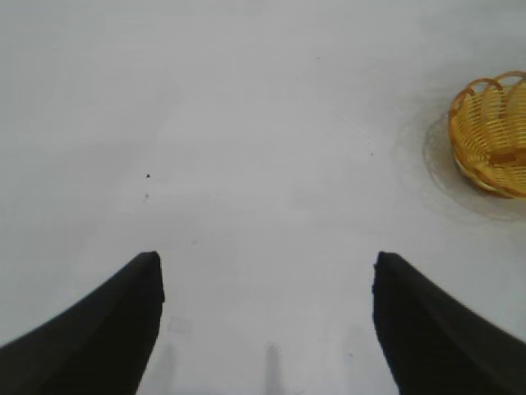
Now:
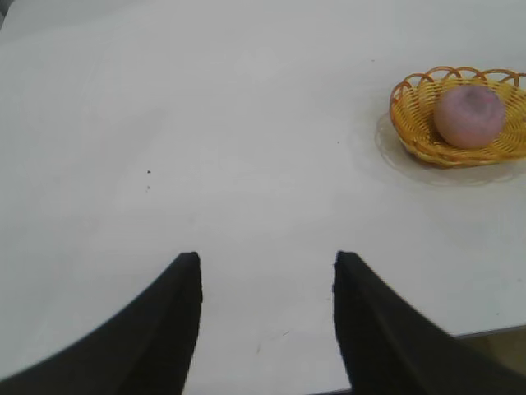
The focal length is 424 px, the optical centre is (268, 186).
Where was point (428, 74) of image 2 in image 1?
[497, 80]
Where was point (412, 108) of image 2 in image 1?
[473, 119]
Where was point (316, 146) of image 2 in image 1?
[351, 158]
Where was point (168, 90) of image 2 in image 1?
[181, 74]
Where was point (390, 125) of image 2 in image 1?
[443, 138]
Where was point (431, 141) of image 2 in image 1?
[491, 163]
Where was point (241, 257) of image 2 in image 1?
[257, 294]
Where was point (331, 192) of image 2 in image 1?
[367, 218]
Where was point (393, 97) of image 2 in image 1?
[453, 107]
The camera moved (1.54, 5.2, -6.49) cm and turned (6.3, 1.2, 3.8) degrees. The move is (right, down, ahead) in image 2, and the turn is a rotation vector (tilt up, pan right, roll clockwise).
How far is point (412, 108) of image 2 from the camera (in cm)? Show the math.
In image 1: (473, 119)
Lens distortion: small
Without the rotation = (473, 119) rotated by (-6.3, -1.2, -3.8) degrees = (456, 154)
Parallax in y = 154 - 108 = 46 px
Pixels from centre = 154 - 186 = -32 px
Depth = (focal length * move down - pixels from centre * move ahead) / parallax = (424 * 5.2 - (-32) * (-6.49)) / 46 = (2204.8 - 207.68) / 46 = 1997.12 / 46 = 43.4 cm
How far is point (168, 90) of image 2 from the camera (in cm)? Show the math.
In image 1: (181, 74)
Lens distortion: small
Without the rotation = (181, 74) rotated by (-6.3, -1.2, -3.8) degrees = (168, 128)
Parallax in y = 128 - 90 = 38 px
Pixels from centre = 128 - 186 = -58 px
Depth = (focal length * move down - pixels from centre * move ahead) / parallax = (424 * 5.2 - (-58) * (-6.49)) / 38 = (2204.8 - 376.42) / 38 = 1828.38 / 38 = 48.1 cm
